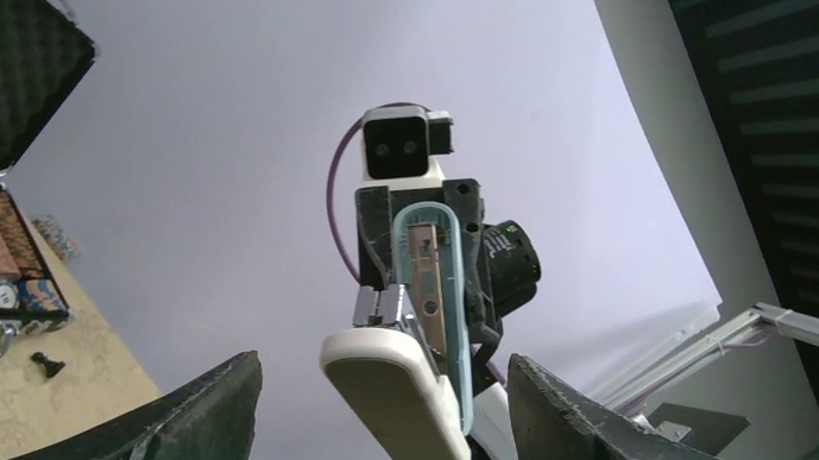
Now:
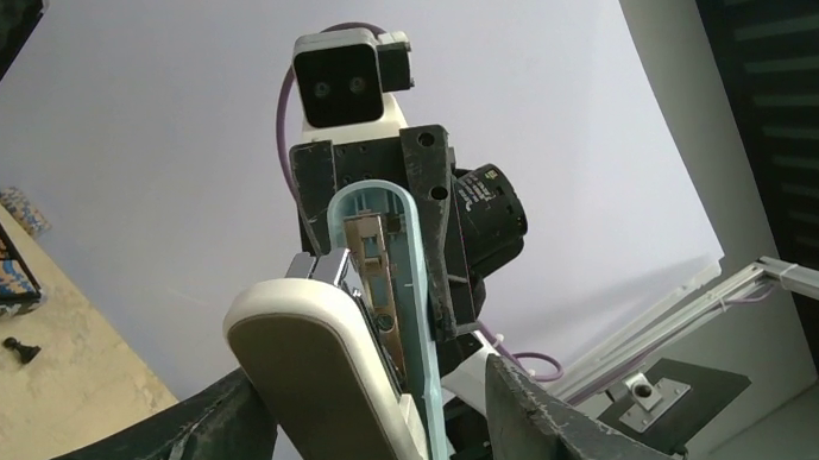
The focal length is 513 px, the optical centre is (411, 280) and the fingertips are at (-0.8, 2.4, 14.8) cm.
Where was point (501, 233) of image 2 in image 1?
[519, 278]
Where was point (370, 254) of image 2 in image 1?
[424, 254]
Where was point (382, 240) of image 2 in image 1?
[434, 242]
